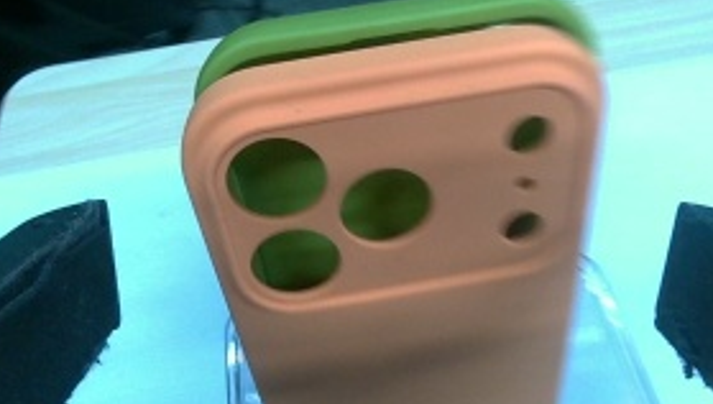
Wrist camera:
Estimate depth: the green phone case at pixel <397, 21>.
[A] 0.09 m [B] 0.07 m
[A]
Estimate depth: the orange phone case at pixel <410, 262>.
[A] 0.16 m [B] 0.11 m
[B]
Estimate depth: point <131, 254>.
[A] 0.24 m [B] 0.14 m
[A]
